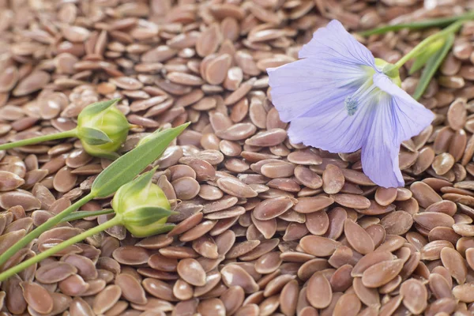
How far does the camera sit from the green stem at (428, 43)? About 101 mm.
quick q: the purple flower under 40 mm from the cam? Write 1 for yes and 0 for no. 0
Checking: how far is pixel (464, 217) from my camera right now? About 90 mm.
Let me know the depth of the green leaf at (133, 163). About 85 mm.
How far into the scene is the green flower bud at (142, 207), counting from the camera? About 81 mm.
